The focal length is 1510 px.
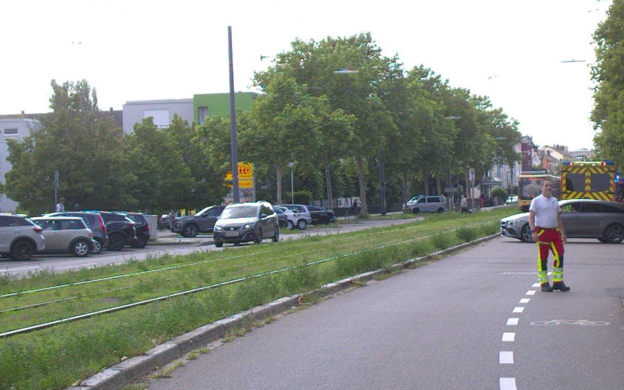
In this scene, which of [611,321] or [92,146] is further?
[92,146]

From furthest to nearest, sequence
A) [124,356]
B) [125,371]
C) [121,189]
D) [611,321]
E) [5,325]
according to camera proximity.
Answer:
[121,189] → [5,325] → [611,321] → [124,356] → [125,371]

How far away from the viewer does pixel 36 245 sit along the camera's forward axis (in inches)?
1935

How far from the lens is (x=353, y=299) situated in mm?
21644

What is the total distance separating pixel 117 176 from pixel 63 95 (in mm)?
6183

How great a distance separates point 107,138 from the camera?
78.5 meters

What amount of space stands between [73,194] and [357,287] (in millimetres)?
54030

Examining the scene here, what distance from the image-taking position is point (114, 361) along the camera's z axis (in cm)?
1250

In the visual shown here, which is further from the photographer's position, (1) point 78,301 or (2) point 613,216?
(2) point 613,216

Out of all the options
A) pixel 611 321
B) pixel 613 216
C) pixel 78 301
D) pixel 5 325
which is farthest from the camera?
pixel 613 216

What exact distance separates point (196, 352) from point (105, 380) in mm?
2765

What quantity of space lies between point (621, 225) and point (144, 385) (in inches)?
1542

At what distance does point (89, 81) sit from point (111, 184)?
7.07m

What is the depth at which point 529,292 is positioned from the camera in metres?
23.4

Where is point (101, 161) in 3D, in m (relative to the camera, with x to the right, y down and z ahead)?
(-10.82, -1.69, 77.56)

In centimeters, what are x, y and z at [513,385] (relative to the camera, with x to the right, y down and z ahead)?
(157, 147, 1169)

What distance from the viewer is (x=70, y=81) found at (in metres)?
78.9

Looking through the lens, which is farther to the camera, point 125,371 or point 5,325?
point 5,325

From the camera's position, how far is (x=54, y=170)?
7423 centimetres

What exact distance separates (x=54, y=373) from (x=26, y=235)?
37.3 metres

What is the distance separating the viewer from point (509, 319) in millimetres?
17955

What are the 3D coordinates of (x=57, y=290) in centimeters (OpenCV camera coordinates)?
(-443, 165, 2623)

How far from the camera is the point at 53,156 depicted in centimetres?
7528
